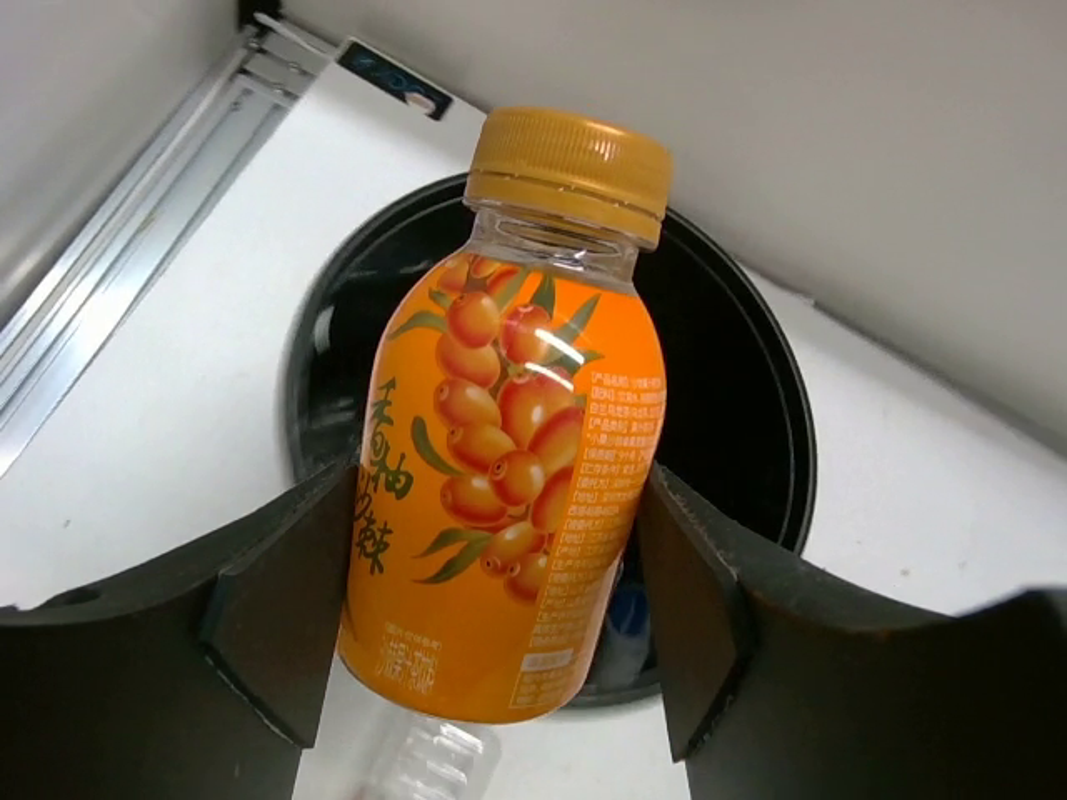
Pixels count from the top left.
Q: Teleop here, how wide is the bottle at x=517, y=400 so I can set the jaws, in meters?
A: 0.056 m
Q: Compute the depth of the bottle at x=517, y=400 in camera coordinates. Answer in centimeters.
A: 11.3 cm
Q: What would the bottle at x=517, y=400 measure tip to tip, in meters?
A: 0.114 m
